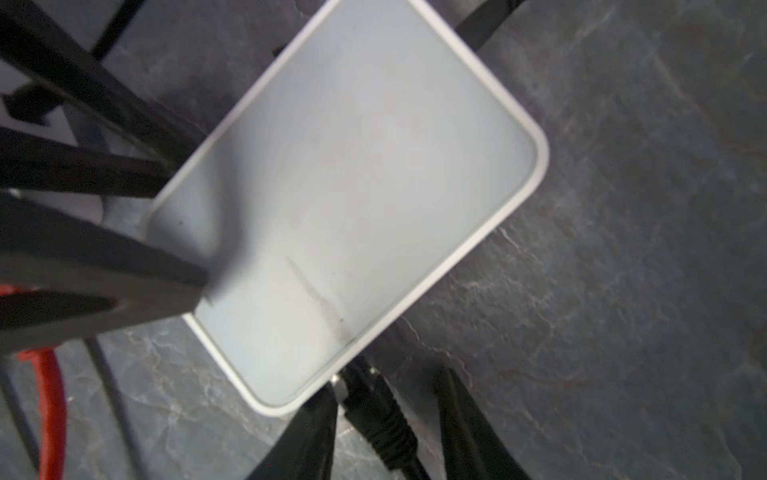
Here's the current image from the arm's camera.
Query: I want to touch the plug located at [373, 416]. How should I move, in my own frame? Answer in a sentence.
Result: My fingers reach the plug located at [373, 416] once I move 4 mm left, 2 mm down and 9 mm back.
